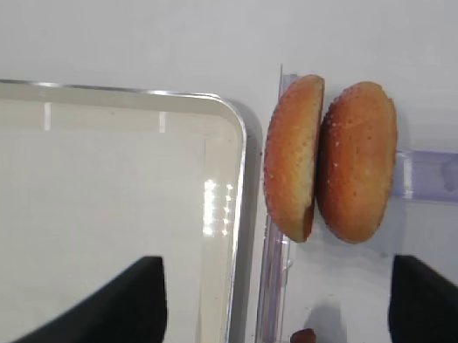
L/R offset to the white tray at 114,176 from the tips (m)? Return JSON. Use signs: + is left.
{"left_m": 0.121}

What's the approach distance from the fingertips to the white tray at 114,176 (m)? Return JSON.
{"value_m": 0.197}

